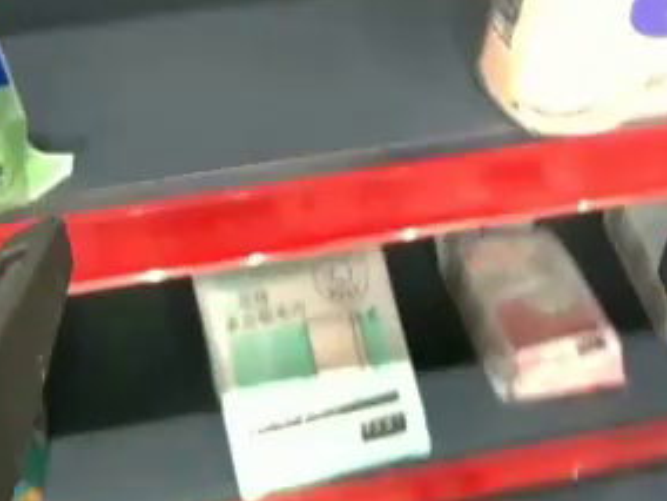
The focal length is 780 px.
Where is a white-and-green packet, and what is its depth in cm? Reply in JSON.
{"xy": [315, 365], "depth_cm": 68.0}
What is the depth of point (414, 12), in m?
0.446
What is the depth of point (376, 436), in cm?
68.3
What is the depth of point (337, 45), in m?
0.428
